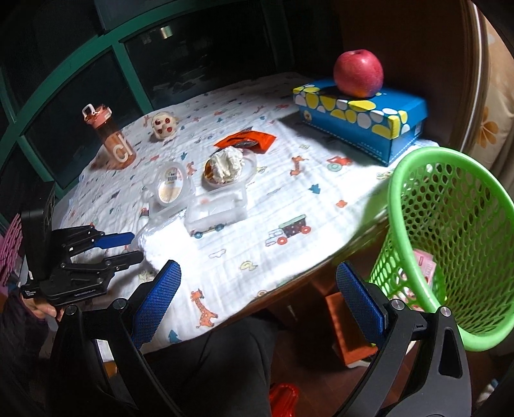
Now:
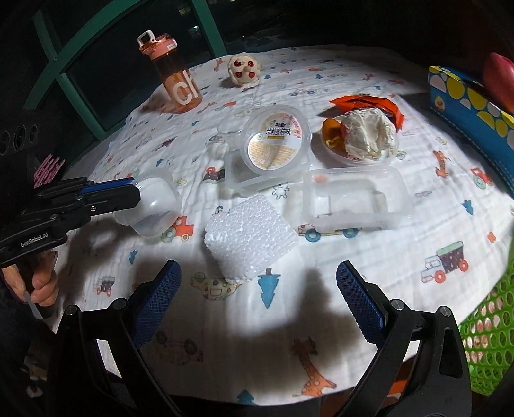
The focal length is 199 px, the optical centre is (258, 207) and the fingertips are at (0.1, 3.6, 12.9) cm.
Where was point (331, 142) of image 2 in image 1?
[208, 176]
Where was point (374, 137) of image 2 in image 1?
[226, 167]
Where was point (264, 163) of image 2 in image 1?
[167, 199]
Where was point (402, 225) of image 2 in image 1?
[250, 215]
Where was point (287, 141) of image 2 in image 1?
[175, 183]
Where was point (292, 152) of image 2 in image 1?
[179, 189]
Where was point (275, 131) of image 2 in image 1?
[171, 178]
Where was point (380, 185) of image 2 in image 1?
[242, 195]
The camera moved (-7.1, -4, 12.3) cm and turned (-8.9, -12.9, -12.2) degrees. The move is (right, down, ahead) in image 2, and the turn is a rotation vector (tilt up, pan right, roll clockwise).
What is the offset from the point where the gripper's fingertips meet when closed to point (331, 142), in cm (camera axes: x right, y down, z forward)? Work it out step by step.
In image 1: (208, 176)
Lens distortion: too large to triangulate
Depth: about 19.1 cm
Right of the camera: about 7.6 cm
Down from the camera: about -6.8 cm
Offset = (right, down, depth) - fingertips = (7.6, -6.8, 19.1) - (0.1, 3.6, 12.9) = (7.5, -10.4, 6.2) cm
Would closing now pinch that exact spot? no
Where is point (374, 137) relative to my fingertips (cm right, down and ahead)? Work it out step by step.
In image 1: (226, 167)
Lens distortion: too large to triangulate
Depth: about 14.8 cm
Right of the camera: about 10.4 cm
Down from the camera: about -6.3 cm
Offset = (right, down, depth) - fingertips = (10.4, -6.3, 14.8) - (0.1, 3.6, 12.9) = (10.3, -9.9, 1.9) cm
Would closing now pinch that exact spot? no
